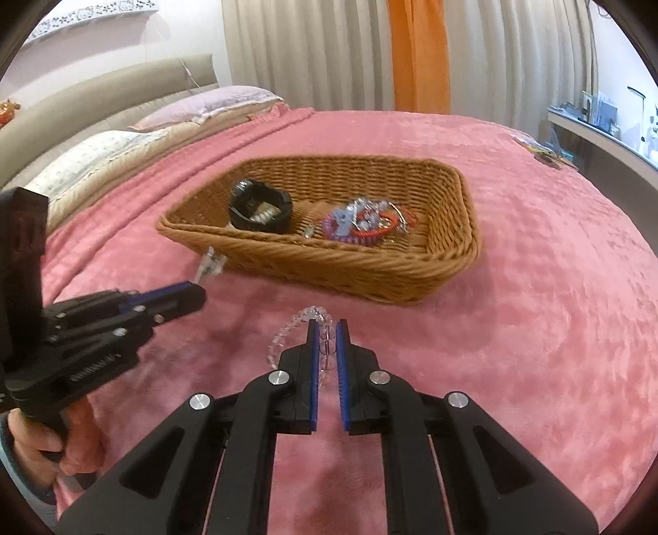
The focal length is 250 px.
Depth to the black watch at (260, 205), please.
Roughly 261 mm

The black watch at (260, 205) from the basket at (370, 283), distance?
Roughly 157 mm

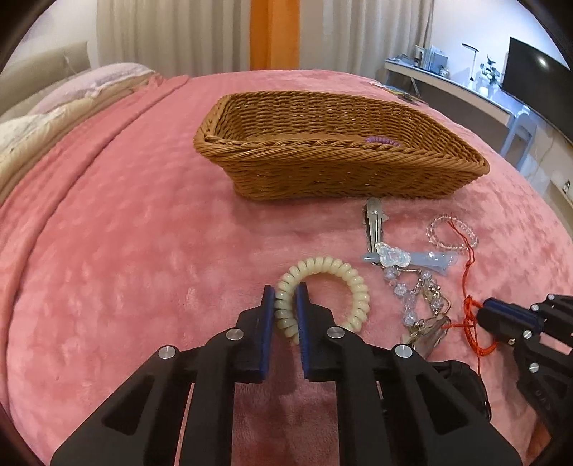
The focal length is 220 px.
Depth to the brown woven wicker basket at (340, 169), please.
Roughly 150 mm

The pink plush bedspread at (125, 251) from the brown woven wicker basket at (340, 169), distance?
Roughly 177 mm

